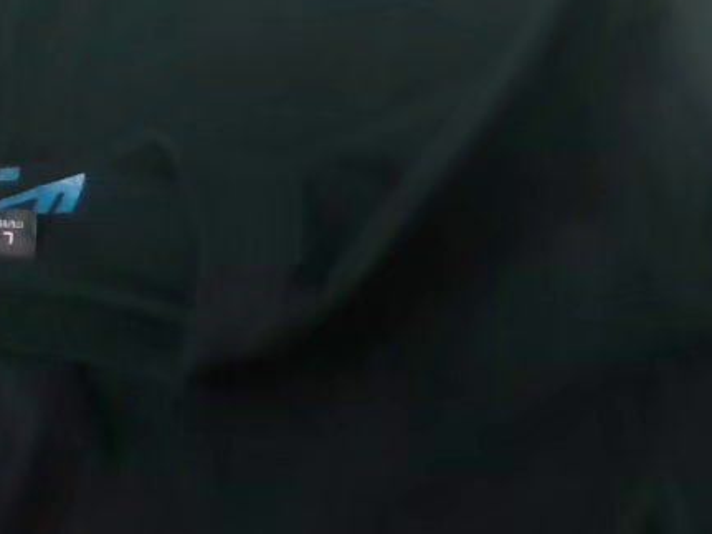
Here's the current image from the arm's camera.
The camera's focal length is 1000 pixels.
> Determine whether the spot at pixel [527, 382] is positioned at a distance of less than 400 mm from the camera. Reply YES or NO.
YES
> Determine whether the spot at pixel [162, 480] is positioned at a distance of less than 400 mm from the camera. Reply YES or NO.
YES
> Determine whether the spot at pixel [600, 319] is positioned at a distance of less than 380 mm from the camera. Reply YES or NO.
YES
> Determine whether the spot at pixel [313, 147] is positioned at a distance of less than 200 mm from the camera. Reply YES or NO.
NO
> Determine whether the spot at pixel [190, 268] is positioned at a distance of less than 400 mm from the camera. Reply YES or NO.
YES
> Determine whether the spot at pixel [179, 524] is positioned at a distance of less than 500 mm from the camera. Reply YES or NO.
YES
